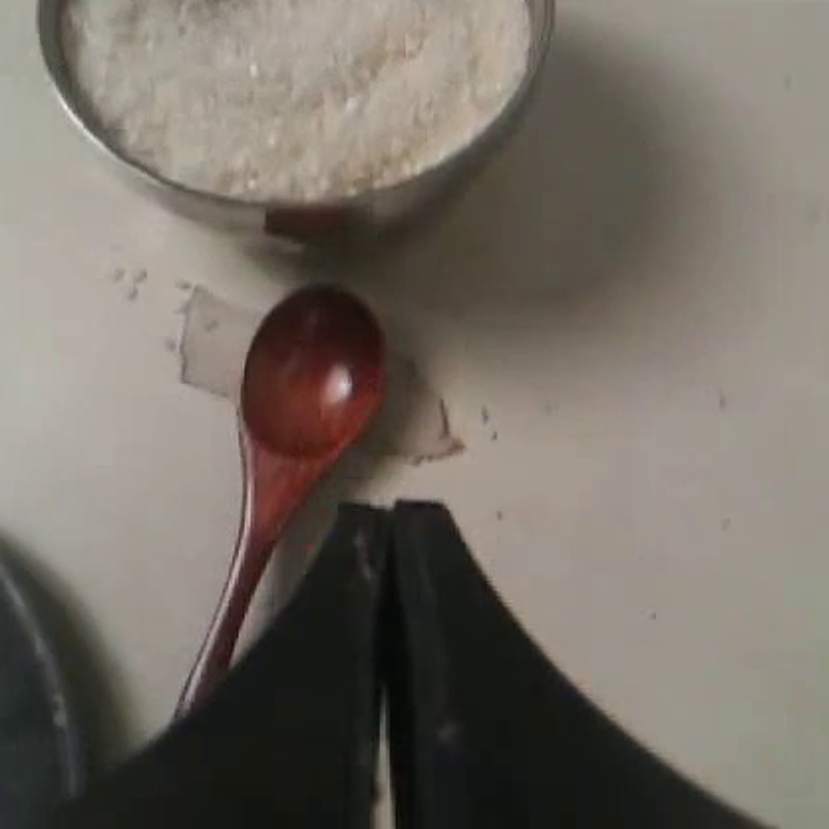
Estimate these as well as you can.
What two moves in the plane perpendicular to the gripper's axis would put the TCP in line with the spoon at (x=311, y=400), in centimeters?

2.2cm to the left; 4.7cm down

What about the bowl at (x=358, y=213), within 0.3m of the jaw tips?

Yes

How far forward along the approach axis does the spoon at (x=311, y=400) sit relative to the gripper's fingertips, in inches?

5.7in

